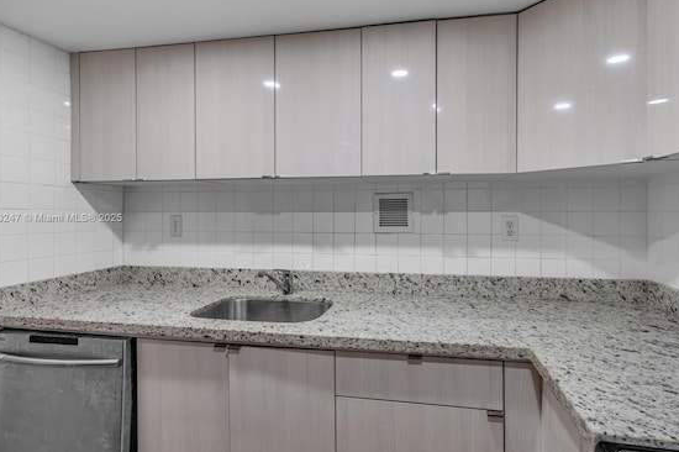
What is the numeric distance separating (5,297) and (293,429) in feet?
4.54

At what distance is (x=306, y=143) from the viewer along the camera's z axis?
5.69ft

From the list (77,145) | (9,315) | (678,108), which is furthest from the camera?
(77,145)

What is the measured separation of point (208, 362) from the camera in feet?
4.90

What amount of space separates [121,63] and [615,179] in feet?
8.10

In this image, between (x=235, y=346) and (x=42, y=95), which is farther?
(x=42, y=95)

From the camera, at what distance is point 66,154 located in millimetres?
2016

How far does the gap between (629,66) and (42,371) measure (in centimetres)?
248

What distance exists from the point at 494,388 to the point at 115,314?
1.51 m

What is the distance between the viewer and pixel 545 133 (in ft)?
4.67

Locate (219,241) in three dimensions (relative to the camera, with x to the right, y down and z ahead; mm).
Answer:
(-687, 87, 2211)

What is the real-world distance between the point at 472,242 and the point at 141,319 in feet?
5.00

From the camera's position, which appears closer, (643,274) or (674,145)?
(674,145)

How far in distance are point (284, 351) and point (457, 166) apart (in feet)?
3.35

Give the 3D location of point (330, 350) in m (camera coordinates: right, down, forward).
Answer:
(-0.03, 0.45, 1.37)

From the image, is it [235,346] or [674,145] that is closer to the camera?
[674,145]

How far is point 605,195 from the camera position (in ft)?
5.59

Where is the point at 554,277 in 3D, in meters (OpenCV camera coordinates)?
(1.04, 0.25, 1.77)

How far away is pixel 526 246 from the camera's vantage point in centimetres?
181

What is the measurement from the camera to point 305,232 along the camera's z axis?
2.09m

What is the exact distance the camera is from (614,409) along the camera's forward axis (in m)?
0.81

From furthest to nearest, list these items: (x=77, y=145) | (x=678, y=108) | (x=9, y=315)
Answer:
(x=77, y=145)
(x=9, y=315)
(x=678, y=108)

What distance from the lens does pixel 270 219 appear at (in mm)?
2141
